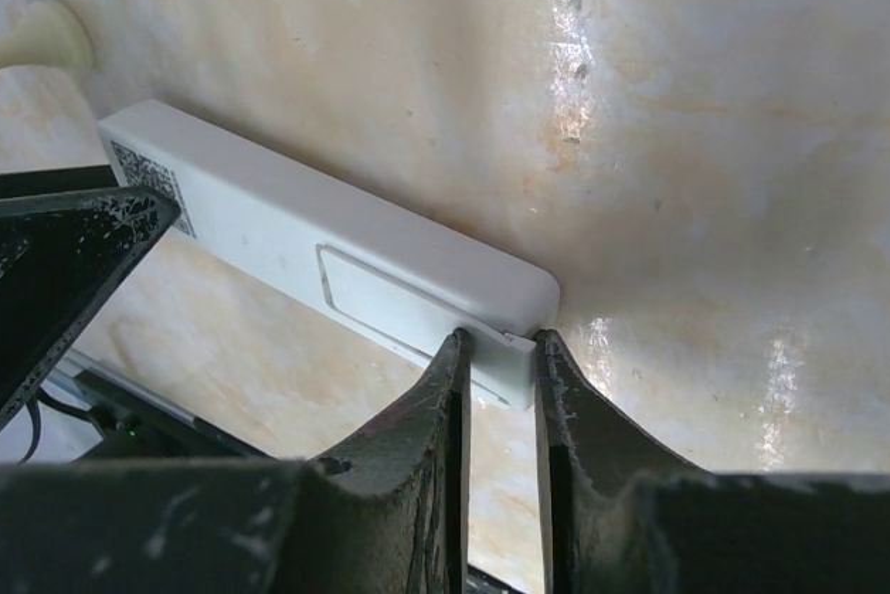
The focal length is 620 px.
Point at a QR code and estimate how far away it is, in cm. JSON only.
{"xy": [145, 172], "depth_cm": 18.2}
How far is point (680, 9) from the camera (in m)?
0.10
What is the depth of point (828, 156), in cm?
10.1
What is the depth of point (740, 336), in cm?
13.0
